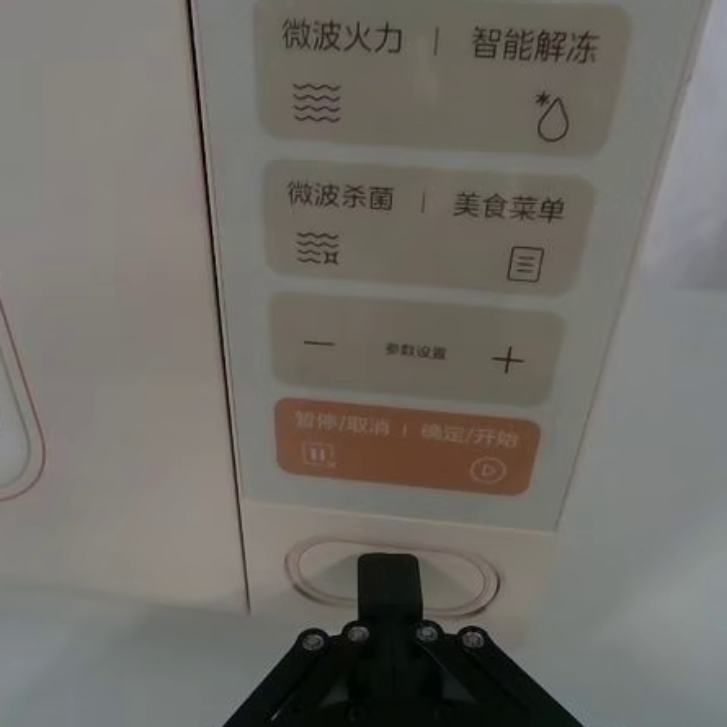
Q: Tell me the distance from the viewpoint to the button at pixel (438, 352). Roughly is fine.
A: 5 inches.
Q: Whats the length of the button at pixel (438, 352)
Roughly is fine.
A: 2 inches.
